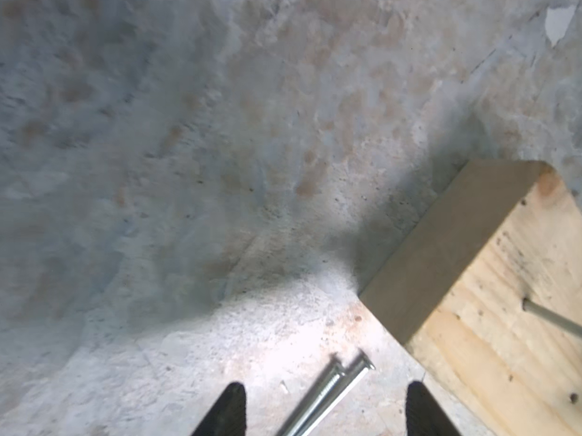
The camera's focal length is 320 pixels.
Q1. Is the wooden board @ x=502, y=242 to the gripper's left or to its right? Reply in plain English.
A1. The side of the gripper that the wooden board is on is the right.

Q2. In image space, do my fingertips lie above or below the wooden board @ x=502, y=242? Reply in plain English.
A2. The fingertips appear below the wooden board @ x=502, y=242 in the image.

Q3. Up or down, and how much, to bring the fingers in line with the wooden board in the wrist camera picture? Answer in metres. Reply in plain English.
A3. In the gripper frame, the vertical correction needed to align with the wooden board is 0.032 meters up.

